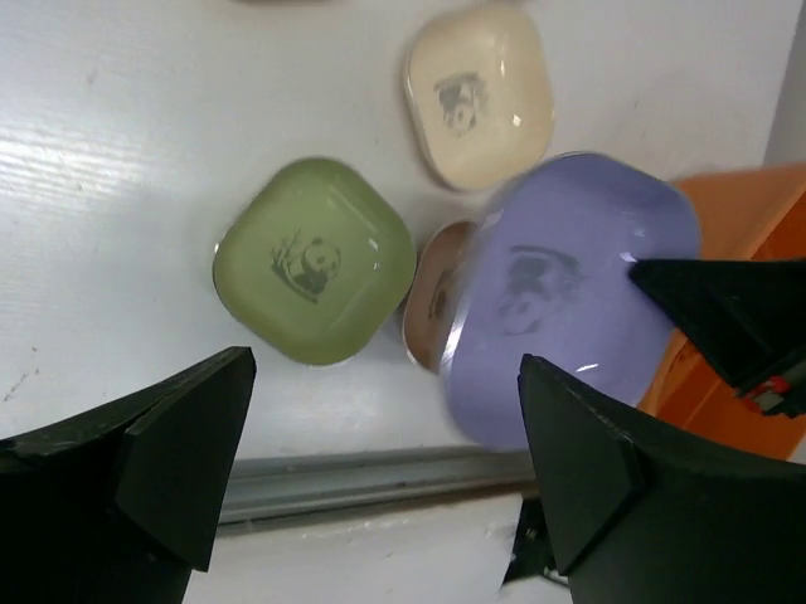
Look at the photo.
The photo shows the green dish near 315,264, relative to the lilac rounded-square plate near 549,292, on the left.
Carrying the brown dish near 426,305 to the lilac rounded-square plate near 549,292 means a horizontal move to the right in the frame.
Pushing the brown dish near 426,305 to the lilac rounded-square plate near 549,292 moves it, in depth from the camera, closer
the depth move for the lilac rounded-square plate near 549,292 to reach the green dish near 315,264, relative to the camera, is farther
